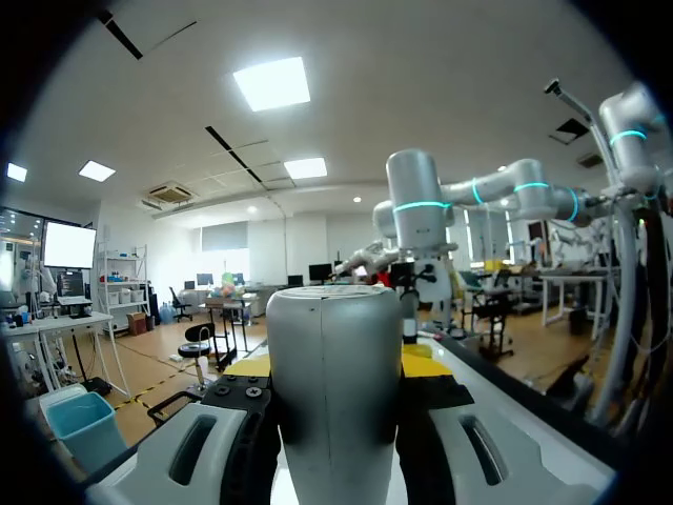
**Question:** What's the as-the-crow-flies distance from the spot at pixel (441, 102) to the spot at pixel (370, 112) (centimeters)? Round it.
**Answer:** around 78 cm

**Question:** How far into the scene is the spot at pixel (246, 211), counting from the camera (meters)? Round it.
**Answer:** around 4.69 m

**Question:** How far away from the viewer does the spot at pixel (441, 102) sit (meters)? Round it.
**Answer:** around 1.73 m

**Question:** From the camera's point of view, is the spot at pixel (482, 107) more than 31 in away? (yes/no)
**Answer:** yes

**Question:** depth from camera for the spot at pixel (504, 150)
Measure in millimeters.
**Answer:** around 2448 mm

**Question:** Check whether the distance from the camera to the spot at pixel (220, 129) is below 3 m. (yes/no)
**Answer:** yes

